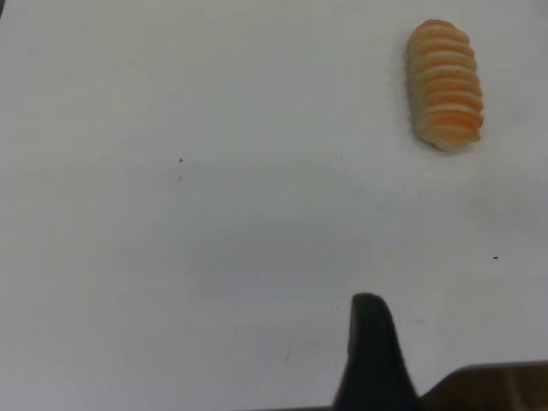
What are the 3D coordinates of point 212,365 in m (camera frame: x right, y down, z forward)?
(-0.052, 0.120, 0.410)

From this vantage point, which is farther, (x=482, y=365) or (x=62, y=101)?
(x=62, y=101)

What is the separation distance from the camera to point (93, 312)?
0.436 metres

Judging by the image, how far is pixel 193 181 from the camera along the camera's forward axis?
495 mm

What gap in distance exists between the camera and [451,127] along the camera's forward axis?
48.1 cm

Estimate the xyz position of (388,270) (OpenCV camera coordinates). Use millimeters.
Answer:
(92, 50, 448)

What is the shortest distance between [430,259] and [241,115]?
0.229 m

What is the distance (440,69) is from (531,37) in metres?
0.153

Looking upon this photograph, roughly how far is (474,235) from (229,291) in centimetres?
21.9

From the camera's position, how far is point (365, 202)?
0.483 m

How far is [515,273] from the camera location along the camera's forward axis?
1.457ft

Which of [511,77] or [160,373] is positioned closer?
[160,373]

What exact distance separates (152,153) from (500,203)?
0.327m

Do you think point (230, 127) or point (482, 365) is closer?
point (482, 365)

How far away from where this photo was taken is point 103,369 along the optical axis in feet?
1.352

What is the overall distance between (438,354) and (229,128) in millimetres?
282

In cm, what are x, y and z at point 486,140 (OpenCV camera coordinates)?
(20.1, -6.9, 51.3)

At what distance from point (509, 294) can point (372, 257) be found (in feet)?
0.375

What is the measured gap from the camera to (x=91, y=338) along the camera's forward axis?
42.5 centimetres

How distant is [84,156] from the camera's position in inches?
19.73

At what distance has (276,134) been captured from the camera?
51.9 centimetres
